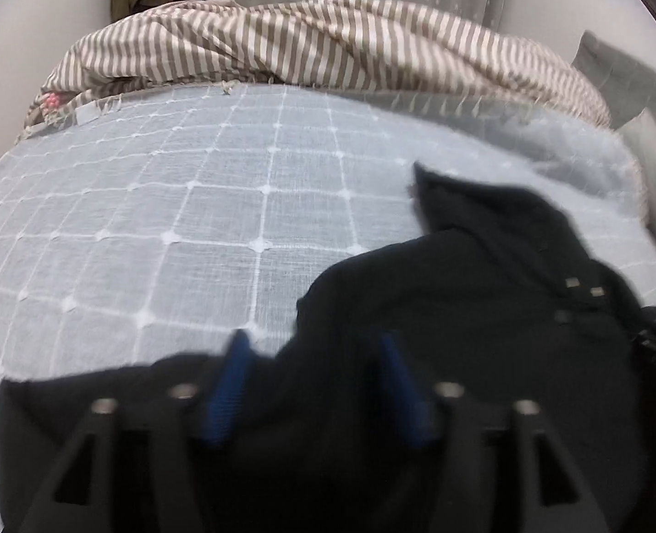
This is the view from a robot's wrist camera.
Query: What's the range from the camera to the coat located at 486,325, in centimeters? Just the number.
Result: 15
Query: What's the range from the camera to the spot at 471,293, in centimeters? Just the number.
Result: 16
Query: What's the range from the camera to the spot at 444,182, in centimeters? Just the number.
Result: 24
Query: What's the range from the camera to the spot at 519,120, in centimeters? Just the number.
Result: 38
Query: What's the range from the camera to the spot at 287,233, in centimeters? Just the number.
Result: 19
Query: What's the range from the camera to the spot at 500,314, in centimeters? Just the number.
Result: 15
